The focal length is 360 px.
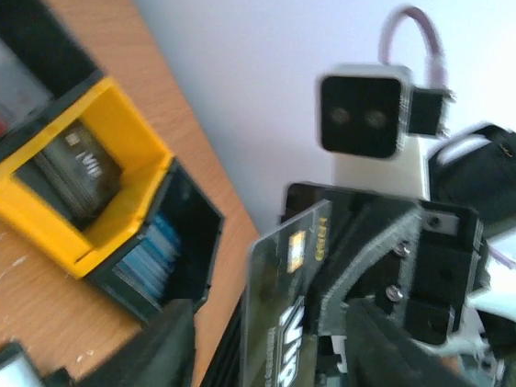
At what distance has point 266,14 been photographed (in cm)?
66.8

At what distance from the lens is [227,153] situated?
0.783 metres

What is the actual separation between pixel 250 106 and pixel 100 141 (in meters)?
0.362

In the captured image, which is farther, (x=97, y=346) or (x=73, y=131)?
(x=73, y=131)

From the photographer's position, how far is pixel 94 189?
404mm

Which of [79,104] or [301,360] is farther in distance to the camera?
[79,104]

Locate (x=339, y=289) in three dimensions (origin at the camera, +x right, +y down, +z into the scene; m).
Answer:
(0.029, 0.034, 0.129)

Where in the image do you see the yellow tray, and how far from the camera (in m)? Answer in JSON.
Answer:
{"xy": [111, 175], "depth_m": 0.437}

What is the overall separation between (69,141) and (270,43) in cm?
43.8

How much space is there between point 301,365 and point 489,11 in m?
0.675

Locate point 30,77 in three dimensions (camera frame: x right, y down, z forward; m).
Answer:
(-0.246, -0.125, 0.387)

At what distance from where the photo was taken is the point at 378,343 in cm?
7.5

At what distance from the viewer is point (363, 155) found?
0.614 ft

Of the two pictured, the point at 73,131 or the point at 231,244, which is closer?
the point at 73,131

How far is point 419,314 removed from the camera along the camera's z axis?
0.575ft

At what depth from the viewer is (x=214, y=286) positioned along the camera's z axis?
0.575 meters

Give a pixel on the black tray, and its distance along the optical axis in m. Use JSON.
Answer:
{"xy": [160, 254], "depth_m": 0.456}

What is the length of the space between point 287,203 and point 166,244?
1.003 feet

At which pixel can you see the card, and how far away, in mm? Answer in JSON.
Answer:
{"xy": [280, 320], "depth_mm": 106}

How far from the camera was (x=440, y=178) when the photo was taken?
0.794 ft
